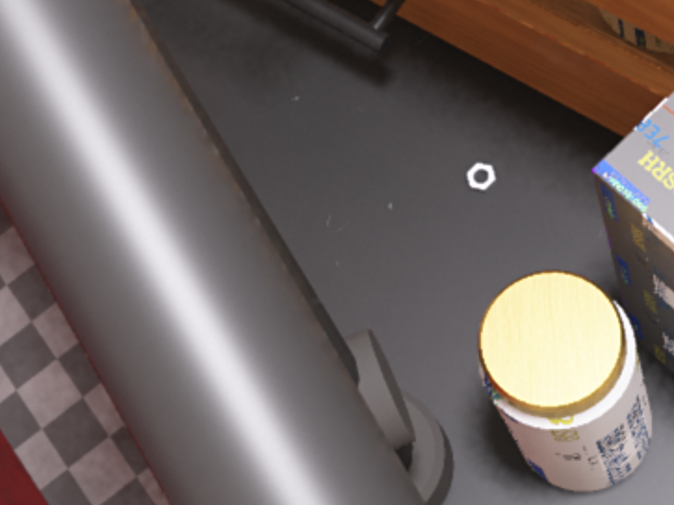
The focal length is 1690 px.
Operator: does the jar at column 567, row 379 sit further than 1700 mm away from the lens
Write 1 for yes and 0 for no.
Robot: 0
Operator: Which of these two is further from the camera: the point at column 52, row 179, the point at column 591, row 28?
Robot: the point at column 591, row 28
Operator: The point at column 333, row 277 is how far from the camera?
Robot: 885 mm
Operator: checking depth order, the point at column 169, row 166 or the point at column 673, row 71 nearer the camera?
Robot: the point at column 169, row 166
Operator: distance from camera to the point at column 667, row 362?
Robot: 818 mm
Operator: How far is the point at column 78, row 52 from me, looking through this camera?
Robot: 309 mm
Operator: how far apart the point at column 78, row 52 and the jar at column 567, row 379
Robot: 409 mm
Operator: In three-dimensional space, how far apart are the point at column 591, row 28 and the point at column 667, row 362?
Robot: 165 mm
